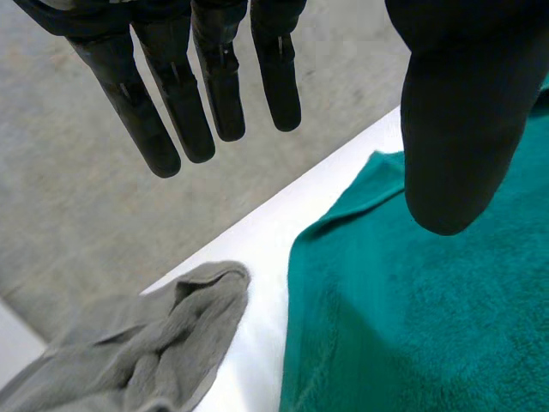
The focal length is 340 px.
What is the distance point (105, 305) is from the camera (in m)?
0.489

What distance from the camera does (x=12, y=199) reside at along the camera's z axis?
22.02 inches

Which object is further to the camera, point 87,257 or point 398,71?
point 398,71

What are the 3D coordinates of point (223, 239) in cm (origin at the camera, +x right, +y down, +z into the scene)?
(-9.7, 5.7, 63.4)

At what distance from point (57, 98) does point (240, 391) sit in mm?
563

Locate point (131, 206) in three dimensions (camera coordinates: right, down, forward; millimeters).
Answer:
(-265, -5, 619)

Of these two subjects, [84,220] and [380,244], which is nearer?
[380,244]

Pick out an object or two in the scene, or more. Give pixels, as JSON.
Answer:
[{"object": "towel", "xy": [430, 326]}]

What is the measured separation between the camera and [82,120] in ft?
1.894

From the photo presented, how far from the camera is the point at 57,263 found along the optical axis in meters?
0.592

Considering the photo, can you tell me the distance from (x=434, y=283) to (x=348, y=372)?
3.53 inches

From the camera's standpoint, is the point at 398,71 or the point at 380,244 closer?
the point at 380,244

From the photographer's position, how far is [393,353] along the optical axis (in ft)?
0.695

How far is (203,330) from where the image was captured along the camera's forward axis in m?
0.329

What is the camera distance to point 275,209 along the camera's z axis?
605 mm

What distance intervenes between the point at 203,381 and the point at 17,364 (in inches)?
16.80

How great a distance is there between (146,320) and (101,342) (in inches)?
2.18

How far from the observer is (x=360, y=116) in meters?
0.746
